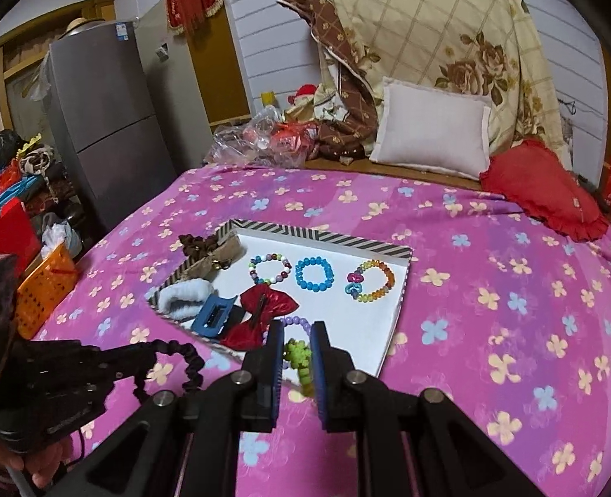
Operator: How much more depth does the surface at (125, 111) have than the surface at (389, 334) in centimetres? Roughly is fine. Say it as you would aloud.
Robot: Seventy centimetres
Operator: The surface at (159, 377) — depth in centimetres? Roughly is fine. Say it as you would aloud.
Robot: Twenty-six centimetres
Operator: Guess how far the surface at (255, 262) is from the lens. Measure in centimetres. Roughly is fine. Say it as you would aloud.
Robot: Forty centimetres
Operator: the surface at (448, 113) further from lens than the surface at (93, 286)
Yes or no?
Robot: Yes
